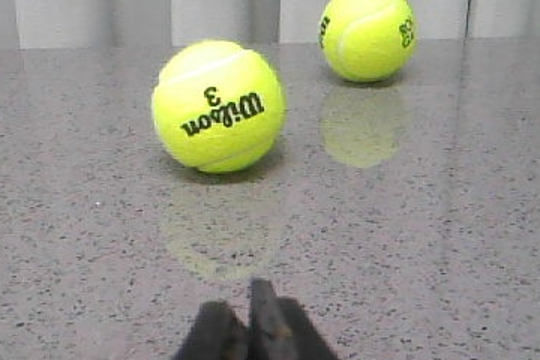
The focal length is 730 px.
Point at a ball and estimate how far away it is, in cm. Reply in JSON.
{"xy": [219, 105], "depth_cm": 36.7}
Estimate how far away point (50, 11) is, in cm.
65.4
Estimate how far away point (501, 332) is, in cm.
26.0
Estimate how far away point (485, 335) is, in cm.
25.9
